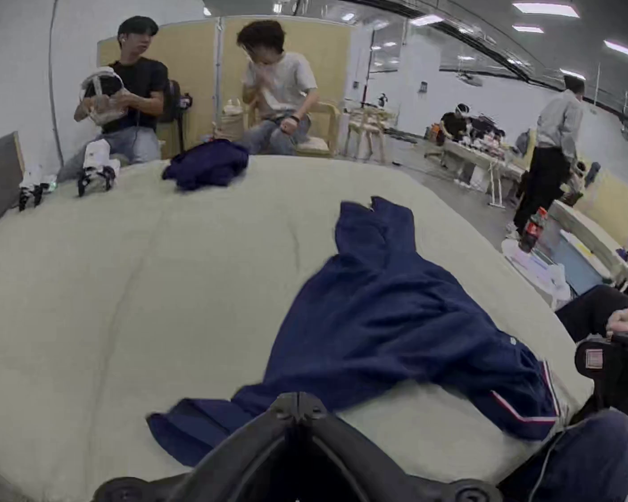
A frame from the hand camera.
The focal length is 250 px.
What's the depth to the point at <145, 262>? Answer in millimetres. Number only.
393
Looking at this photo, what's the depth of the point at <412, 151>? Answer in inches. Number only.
188.2
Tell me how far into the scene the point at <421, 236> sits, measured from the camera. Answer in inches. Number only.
23.1
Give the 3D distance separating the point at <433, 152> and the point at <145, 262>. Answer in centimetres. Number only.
534.0
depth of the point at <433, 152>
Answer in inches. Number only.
178.6
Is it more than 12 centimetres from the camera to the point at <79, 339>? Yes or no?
yes
